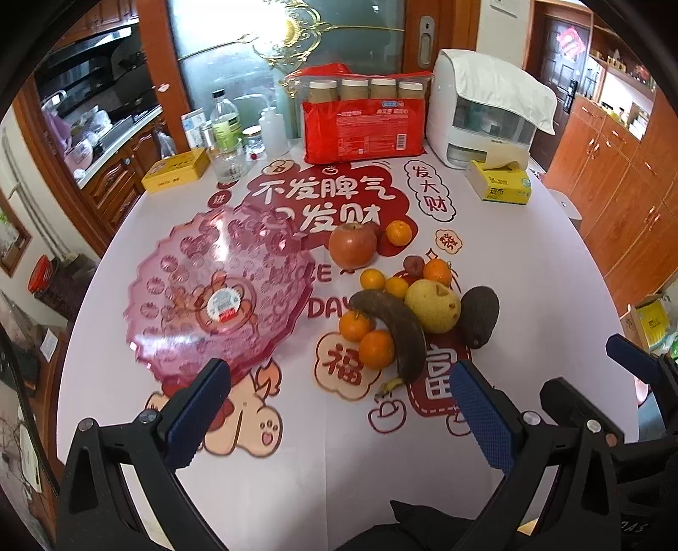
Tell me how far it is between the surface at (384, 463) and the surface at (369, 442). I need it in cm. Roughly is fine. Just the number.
3

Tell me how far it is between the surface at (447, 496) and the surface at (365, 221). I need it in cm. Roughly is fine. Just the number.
43

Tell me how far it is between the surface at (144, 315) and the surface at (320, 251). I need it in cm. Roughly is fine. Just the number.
28

